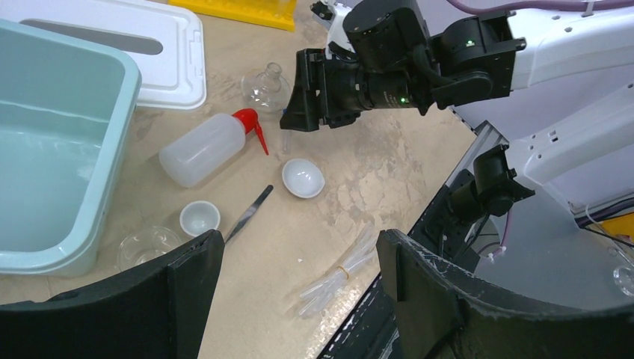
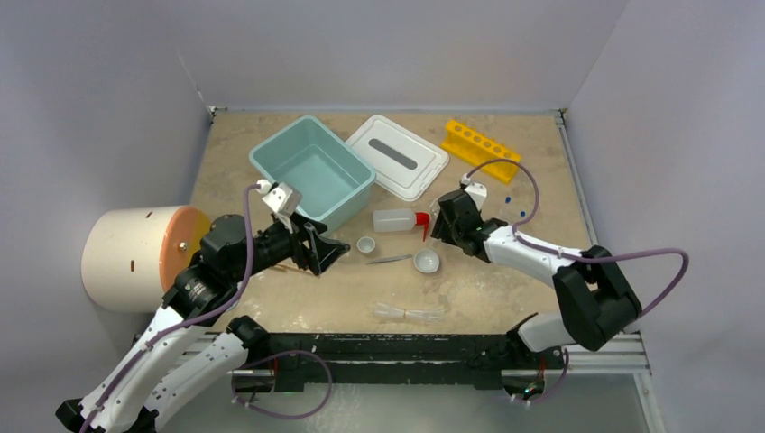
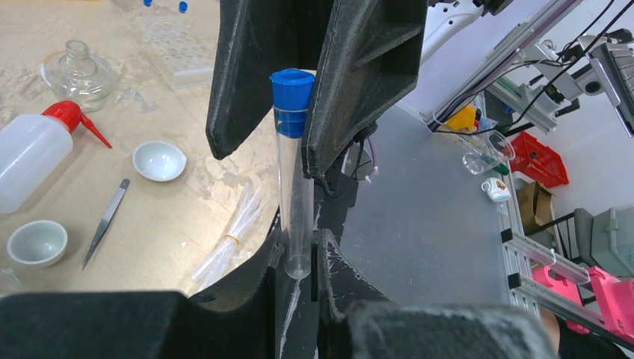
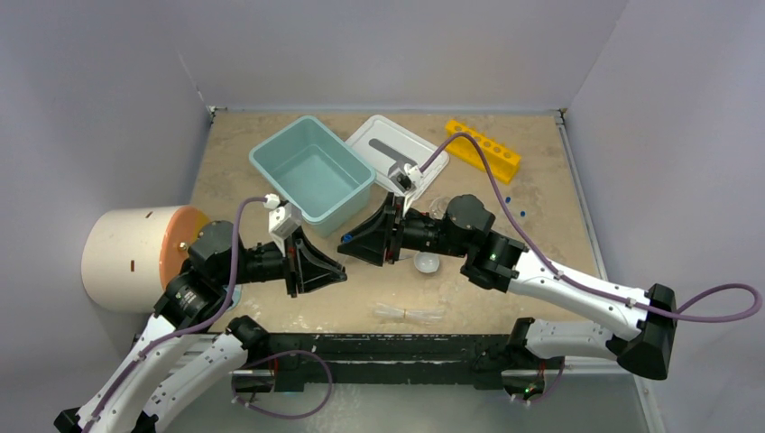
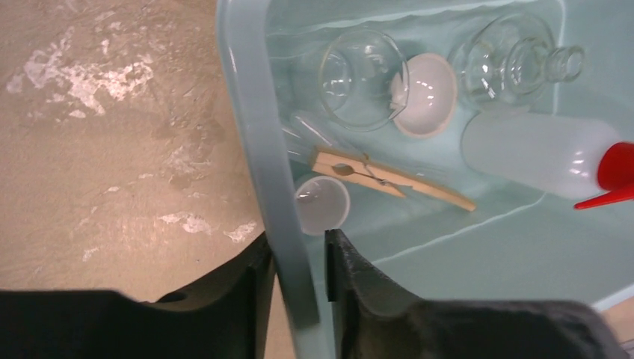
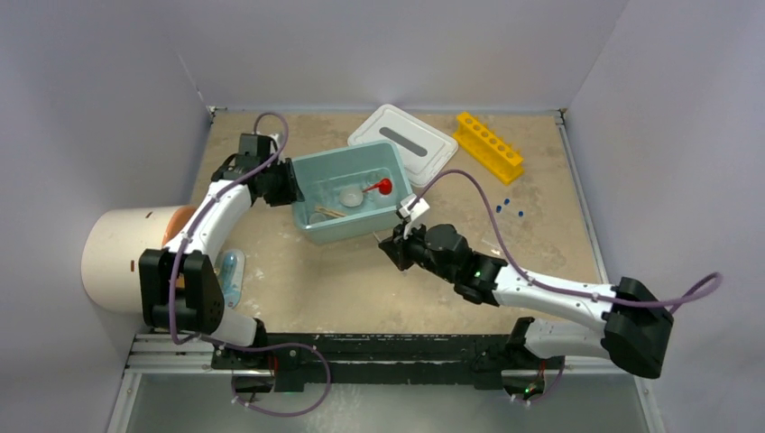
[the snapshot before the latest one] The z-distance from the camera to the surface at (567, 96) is 276 millimetres.
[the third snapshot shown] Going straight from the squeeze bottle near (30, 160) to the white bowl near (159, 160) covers 135 millimetres.
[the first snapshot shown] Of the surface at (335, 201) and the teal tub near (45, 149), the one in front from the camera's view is the teal tub near (45, 149).
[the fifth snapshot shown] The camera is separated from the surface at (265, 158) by 100 millimetres.
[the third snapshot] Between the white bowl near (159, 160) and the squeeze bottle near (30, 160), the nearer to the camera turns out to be the squeeze bottle.
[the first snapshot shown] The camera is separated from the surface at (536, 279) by 586 millimetres.
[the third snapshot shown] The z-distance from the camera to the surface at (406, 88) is 139 millimetres.
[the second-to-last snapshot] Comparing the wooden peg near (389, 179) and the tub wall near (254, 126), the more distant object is the wooden peg.
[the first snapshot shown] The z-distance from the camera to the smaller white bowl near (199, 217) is 384 millimetres.
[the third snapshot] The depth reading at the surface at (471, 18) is 433 millimetres.
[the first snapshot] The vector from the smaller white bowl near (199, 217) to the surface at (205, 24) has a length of 378 millimetres.
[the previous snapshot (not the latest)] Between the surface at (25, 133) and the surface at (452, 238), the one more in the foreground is the surface at (25, 133).
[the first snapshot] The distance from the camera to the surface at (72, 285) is 329 millimetres.
